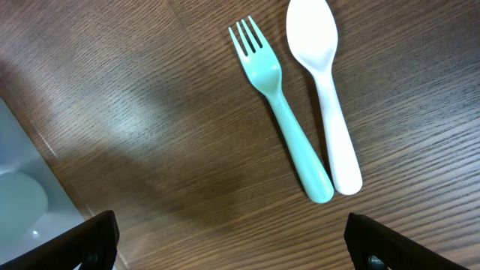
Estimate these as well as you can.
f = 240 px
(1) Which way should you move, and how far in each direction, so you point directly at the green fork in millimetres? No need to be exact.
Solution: Right 16 mm, up 44 mm.
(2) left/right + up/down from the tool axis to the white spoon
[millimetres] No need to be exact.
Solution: Right 51 mm, up 64 mm.
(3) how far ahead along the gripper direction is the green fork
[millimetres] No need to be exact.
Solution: About 113 mm.
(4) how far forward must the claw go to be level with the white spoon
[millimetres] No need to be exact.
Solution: About 108 mm.
